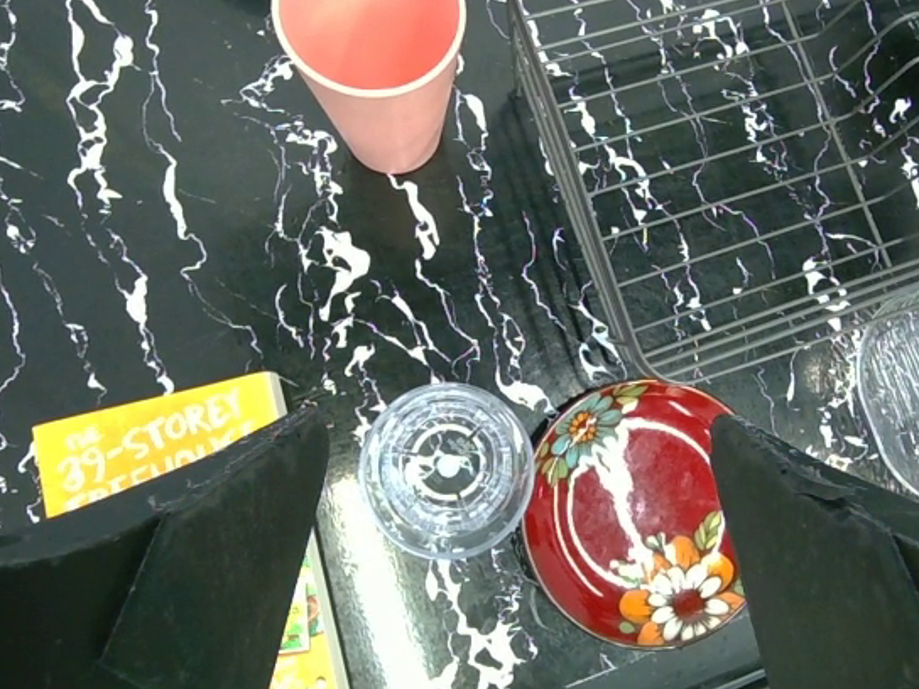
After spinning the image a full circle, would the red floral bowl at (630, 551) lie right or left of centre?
Right

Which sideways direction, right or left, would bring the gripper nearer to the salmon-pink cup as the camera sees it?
Left

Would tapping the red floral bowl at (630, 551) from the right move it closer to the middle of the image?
Yes

